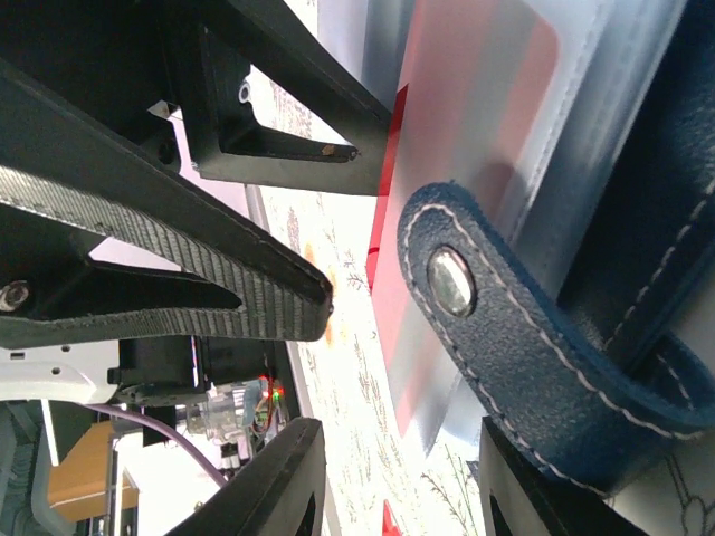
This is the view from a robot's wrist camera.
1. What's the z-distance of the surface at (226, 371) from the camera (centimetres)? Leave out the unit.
45.4
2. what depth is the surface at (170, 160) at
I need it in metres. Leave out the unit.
0.149
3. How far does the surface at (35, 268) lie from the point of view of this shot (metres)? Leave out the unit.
0.103
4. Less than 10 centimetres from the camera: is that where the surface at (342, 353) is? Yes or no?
No.
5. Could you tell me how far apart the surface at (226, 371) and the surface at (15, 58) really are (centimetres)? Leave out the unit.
38.6
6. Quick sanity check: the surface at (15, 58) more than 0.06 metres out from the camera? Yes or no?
Yes.
